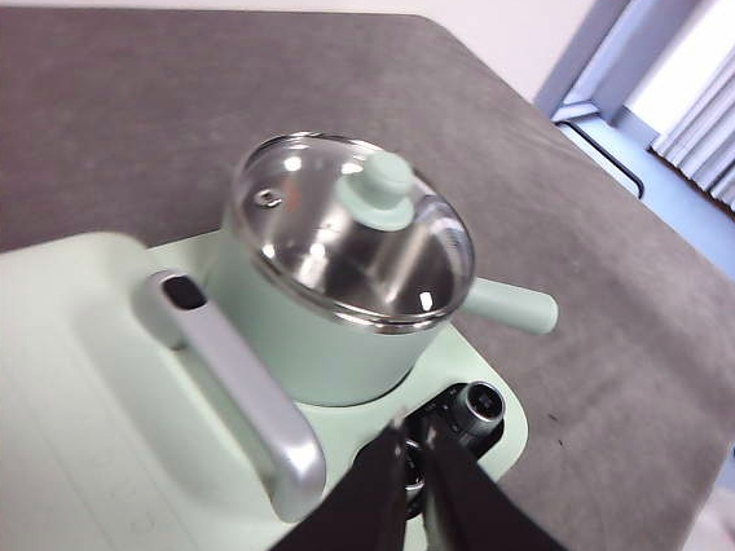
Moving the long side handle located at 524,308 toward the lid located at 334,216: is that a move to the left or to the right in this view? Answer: left
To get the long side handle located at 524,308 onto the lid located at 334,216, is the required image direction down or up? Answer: up
